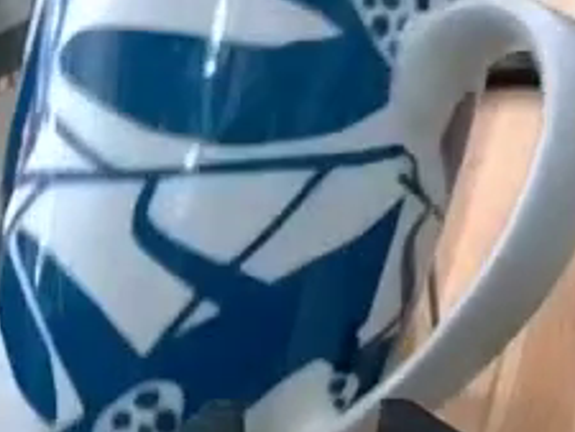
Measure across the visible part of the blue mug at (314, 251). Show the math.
Real size ≈ 8.5 cm
Endpoints: (0, 207), (549, 284)
Apparent size = √((549 - 0)² + (284 - 207)²) = 554 px
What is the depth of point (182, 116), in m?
0.116
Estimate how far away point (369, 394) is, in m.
0.120
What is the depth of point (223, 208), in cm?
11.5
